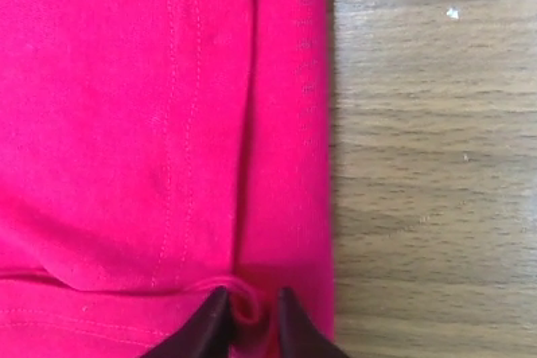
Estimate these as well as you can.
Question: Is the robot's tool lined up with the pink cloth @ (85, 125), allowing 0.89 inches of error? Write 1 for yes and 0 for no.
Answer: 0

Question: How far back from the lens is the pink cloth @ (85, 125)? (Unit: inches) Just the number.
Answer: 6.1

